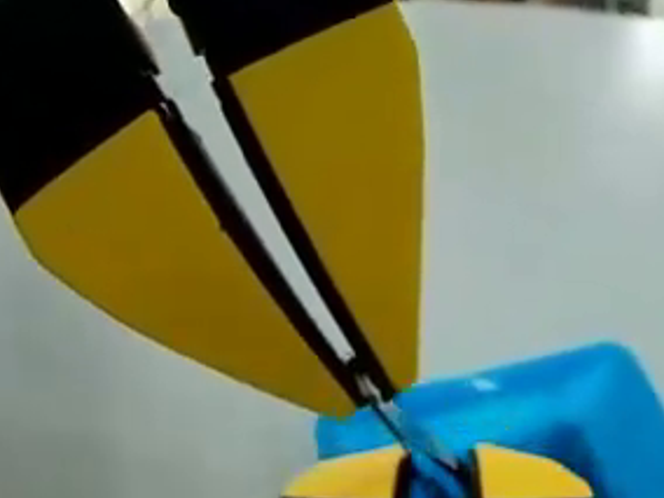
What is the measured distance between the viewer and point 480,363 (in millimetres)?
240

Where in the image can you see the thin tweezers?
(295,246)

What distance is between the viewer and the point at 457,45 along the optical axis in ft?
1.757

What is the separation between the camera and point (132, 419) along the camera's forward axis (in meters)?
0.218

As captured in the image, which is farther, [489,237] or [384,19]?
[489,237]

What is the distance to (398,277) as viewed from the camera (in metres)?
0.066

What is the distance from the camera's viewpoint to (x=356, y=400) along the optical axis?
2.89 inches

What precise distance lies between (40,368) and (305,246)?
0.244 meters

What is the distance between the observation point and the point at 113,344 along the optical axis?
0.815ft

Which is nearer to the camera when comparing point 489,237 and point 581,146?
point 489,237

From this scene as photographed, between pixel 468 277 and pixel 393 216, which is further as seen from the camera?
pixel 468 277

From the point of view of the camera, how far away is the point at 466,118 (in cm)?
41.1

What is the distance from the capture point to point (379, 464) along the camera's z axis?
0.324 ft

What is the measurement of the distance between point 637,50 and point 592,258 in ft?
1.636

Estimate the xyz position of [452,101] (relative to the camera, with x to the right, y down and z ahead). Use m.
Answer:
(0.109, -0.136, 0.432)

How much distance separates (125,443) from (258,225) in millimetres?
159

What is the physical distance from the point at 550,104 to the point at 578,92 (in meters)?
0.060

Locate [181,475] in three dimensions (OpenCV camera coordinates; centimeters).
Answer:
(-7.2, 10.2, 20.0)
